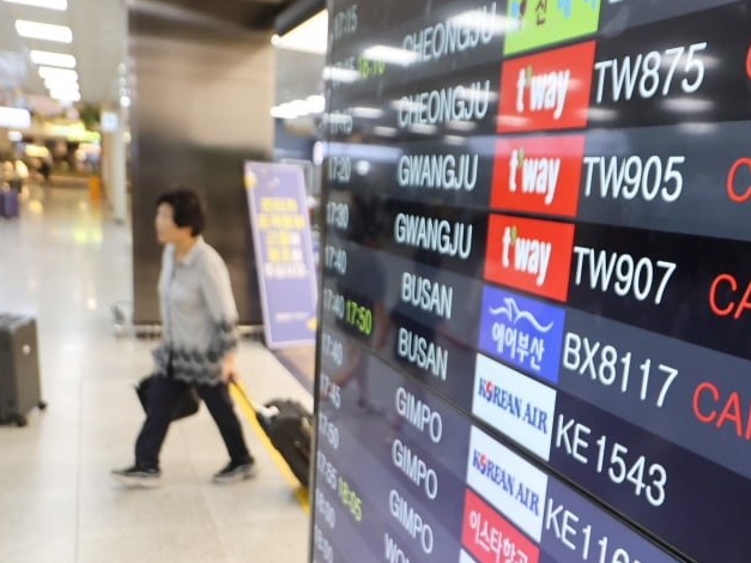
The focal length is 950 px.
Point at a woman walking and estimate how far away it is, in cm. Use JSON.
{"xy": [191, 340], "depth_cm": 480.8}
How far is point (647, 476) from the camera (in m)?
1.371
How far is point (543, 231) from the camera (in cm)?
153.0
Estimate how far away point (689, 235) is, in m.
1.301
